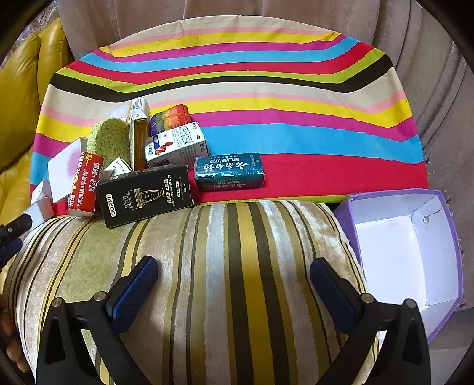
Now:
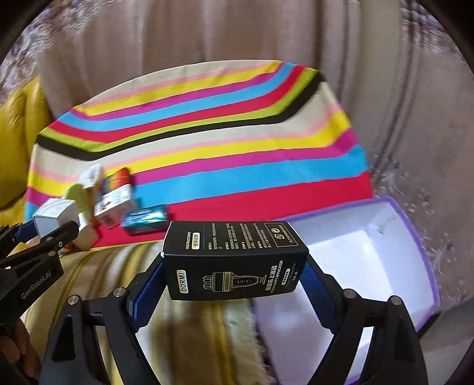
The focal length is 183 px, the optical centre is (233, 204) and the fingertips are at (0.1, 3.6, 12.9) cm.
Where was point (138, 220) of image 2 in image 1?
[224, 170]
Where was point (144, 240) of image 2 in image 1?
[233, 198]
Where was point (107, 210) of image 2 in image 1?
[168, 153]
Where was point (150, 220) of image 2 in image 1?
[242, 171]
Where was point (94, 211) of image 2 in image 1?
[145, 154]
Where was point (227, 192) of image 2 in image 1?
[318, 152]
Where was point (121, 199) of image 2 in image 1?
[190, 139]
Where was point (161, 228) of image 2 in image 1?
[253, 183]
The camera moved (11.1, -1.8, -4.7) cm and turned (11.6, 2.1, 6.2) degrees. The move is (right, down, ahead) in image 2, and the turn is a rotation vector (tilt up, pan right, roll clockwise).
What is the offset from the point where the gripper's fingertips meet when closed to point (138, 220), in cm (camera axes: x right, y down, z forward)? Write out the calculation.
In image 1: (224, 170)
Lens distortion: too large to triangulate
Estimated depth ≈ 22.9 cm
Right of the camera ≈ -13.2 cm
Down from the camera ≈ 2.1 cm
From the fingertips = (right, down, depth) - fingertips = (-13.2, 2.1, 22.9) - (0.1, 3.6, 12.9) = (-13.3, -1.5, 10.0) cm
Is that point where the fingertips would close? no
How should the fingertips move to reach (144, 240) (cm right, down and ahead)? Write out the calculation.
In image 1: (233, 198)
Lens distortion: too large to triangulate
Estimated depth ≈ 23.7 cm
Right of the camera ≈ -12.9 cm
Down from the camera ≈ 5.2 cm
From the fingertips = (right, down, depth) - fingertips = (-12.9, 5.2, 23.7) - (0.1, 3.6, 12.9) = (-13.0, 1.6, 10.8) cm
Is that point where the fingertips would close? no
